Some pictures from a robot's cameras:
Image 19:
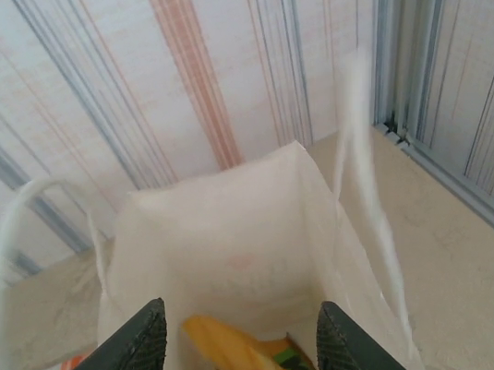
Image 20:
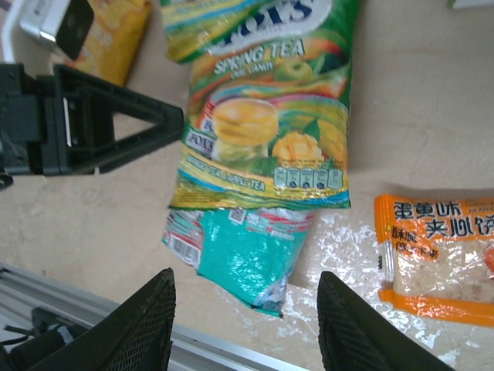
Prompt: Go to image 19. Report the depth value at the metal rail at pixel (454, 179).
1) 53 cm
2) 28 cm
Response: 1

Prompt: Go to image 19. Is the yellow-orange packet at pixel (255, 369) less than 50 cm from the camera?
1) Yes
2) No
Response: 1

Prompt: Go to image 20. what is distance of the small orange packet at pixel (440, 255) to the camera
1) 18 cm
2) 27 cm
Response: 1

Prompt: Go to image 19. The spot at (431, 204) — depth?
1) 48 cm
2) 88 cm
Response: 1

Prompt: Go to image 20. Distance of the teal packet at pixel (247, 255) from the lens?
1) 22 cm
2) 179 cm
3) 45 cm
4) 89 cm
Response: 1

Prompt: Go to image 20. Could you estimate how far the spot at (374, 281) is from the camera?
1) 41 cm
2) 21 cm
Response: 2

